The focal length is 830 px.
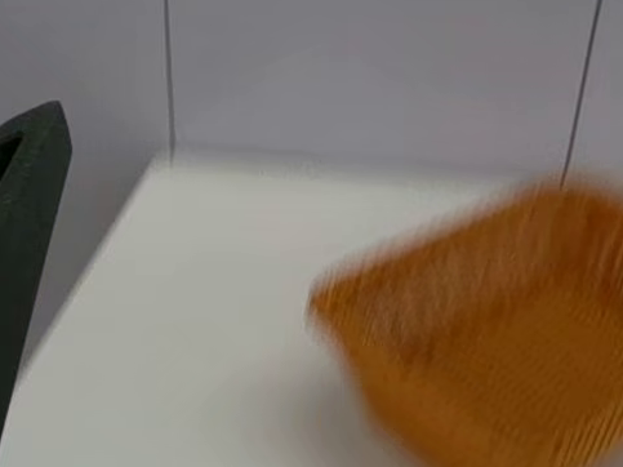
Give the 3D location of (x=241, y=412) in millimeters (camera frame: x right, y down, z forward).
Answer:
(-46, 117, 566)

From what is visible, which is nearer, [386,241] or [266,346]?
[266,346]

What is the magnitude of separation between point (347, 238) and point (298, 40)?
199 millimetres

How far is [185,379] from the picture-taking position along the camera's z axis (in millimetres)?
589

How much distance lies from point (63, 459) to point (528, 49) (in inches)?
21.43

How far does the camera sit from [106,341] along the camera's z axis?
0.619 metres

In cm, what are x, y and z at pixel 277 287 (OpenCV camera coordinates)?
(-2.7, 4.2, 68.6)

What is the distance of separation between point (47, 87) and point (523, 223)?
0.488 metres

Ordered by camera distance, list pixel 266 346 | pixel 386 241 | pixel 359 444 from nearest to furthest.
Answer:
pixel 359 444
pixel 266 346
pixel 386 241

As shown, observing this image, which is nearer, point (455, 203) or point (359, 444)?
point (359, 444)

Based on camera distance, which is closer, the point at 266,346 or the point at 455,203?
the point at 266,346

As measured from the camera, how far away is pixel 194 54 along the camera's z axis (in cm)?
80.6

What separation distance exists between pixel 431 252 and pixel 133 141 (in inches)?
15.44

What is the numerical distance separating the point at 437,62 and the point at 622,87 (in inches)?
7.25

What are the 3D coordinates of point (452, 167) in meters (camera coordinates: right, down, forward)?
(0.146, -0.070, 0.859)

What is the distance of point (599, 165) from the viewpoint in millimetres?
850

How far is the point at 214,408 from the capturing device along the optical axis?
56.7 cm

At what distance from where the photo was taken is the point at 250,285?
0.684 meters

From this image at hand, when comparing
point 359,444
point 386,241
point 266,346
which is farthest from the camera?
point 386,241

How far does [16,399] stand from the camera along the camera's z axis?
0.564m

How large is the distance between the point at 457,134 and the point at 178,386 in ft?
1.332

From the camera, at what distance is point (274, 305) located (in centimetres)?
66.5

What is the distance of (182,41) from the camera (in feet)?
2.625
